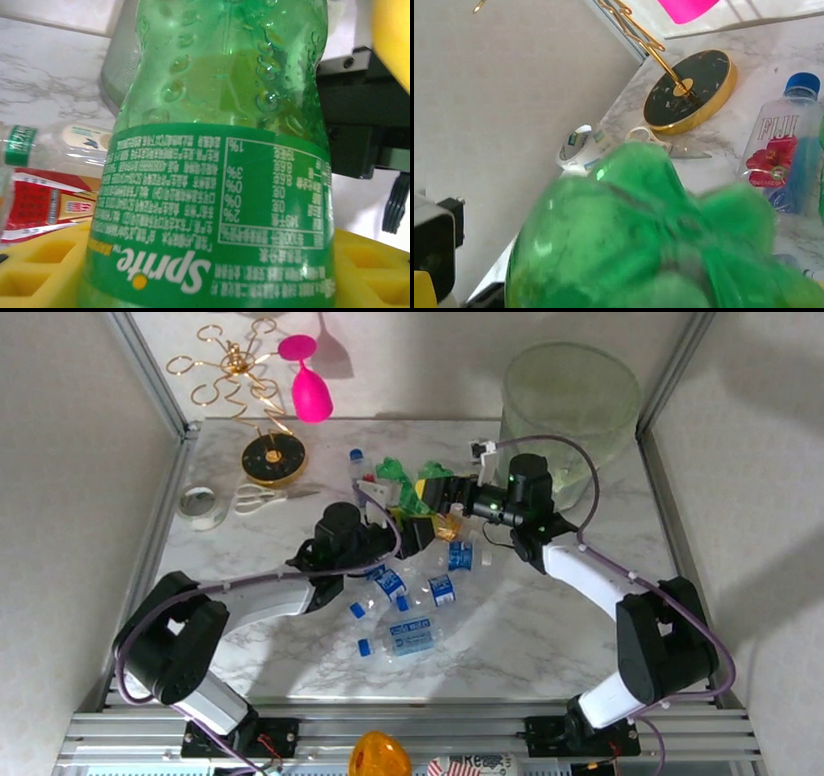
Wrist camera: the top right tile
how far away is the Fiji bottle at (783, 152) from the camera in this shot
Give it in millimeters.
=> 313 millimeters
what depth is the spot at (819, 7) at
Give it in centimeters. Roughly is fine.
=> 47 centimeters
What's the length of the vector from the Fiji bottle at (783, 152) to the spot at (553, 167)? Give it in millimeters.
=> 533 millimeters
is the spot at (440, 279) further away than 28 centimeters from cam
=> No
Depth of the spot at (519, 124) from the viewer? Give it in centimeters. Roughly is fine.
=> 71 centimeters
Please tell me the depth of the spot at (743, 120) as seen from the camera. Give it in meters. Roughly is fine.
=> 0.45 meters
